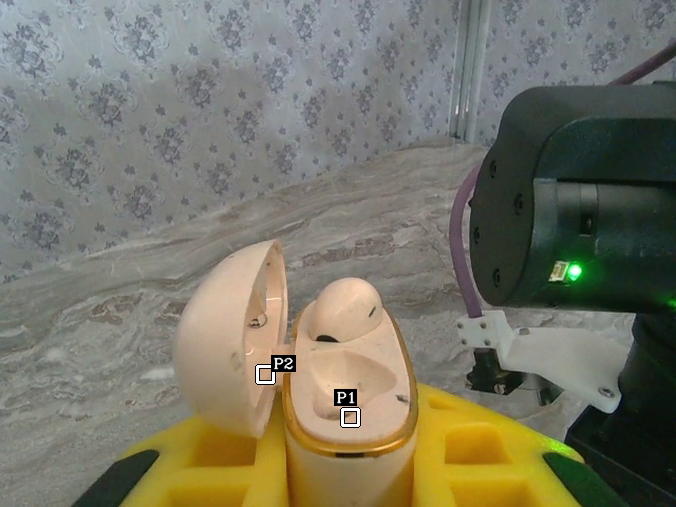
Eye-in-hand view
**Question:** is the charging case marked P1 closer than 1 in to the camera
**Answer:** no

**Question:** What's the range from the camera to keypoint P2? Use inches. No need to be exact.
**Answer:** Keypoint P2 appears at a camera distance of 3 in.

